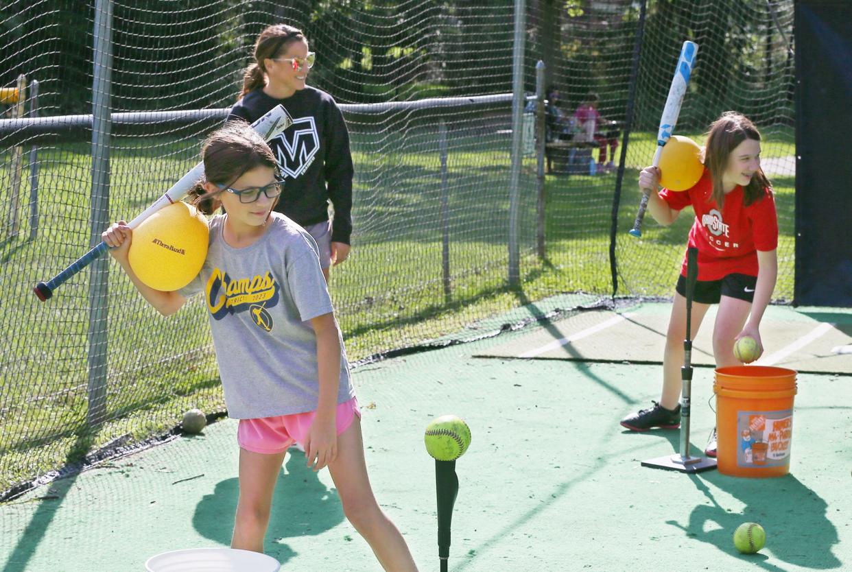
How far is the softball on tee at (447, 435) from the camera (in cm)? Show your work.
Edges: (424, 438), (471, 438)
Physical span ≈ 12.6 cm
Span in the image = 471 − 424 = 47 px
Focal length ≈ 1070 px
Depth = focal length × physical span ÷ span in the image = 1070 × 12.6 ÷ 47 = 286.9 cm
